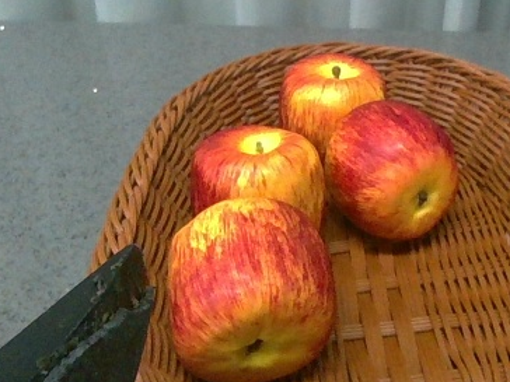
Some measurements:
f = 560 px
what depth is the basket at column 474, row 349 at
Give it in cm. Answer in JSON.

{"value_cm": 25.1}

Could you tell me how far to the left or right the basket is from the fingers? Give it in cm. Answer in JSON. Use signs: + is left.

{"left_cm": -6.1}

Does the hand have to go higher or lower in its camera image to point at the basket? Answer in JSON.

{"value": "down"}

